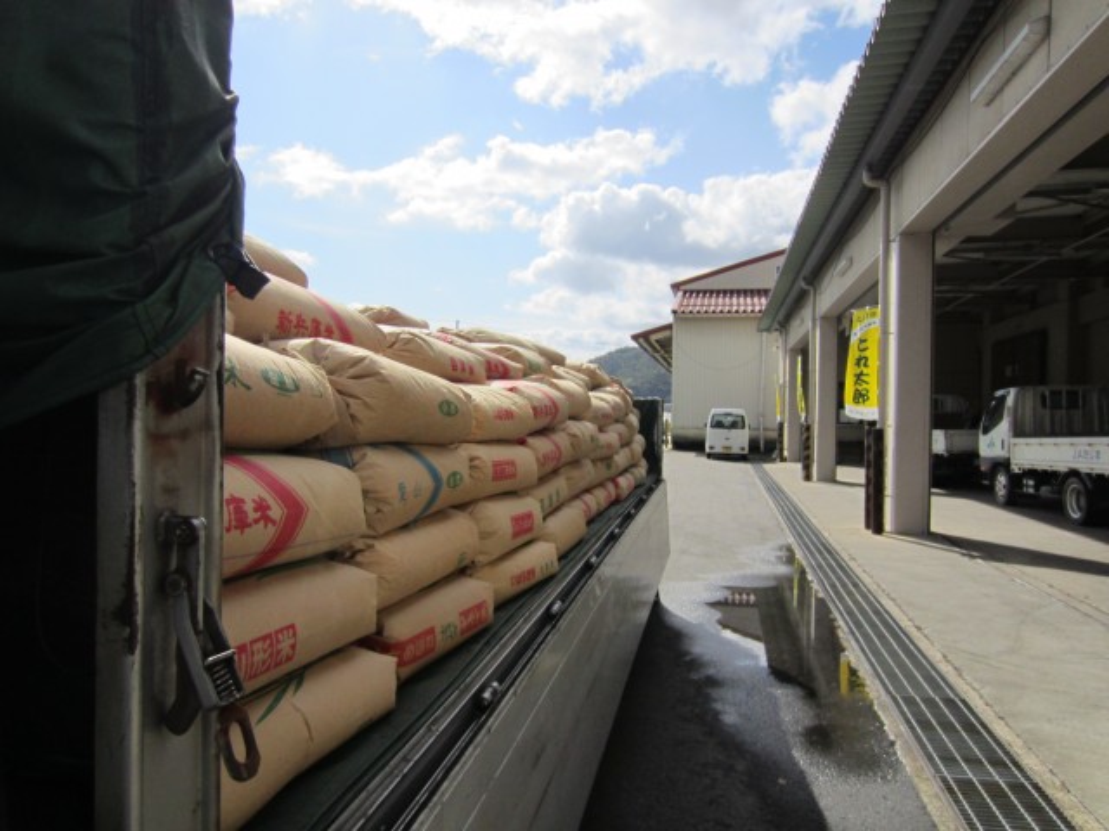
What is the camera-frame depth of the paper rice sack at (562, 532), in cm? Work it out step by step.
Edges: (541, 540), (581, 499)
Physical size across the view ≈ 26.4 cm
Apparent size = √((581 − 541)² + (540 − 499)²) = 57 px
Focal length ≈ 780 px
Depth = focal length × physical size ÷ apparent size = 780 × 26.4 ÷ 57 = 361.3 cm
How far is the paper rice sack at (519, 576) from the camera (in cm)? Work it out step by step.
Edges: (476, 579), (552, 542)
Physical size across the view ≈ 31.2 cm
Apparent size = √((552 − 476)² + (579 − 542)²) = 85 px
Depth = focal length × physical size ÷ apparent size = 780 × 31.2 ÷ 85 = 286.3 cm
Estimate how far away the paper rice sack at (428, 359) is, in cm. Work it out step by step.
Edges: (385, 336), (486, 376)
Physical size across the view ≈ 40.1 cm
Apparent size = √((486 − 385)² + (376 − 336)²) = 109 px
Depth = focal length × physical size ÷ apparent size = 780 × 40.1 ÷ 109 = 287.0 cm
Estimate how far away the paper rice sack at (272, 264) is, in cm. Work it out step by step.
Edges: (244, 244), (308, 283)
Physical size across the view ≈ 25.8 cm
Apparent size = √((308 − 244)² + (283 − 244)²) = 75 px
Depth = focal length × physical size ÷ apparent size = 780 × 25.8 ÷ 75 = 268.3 cm
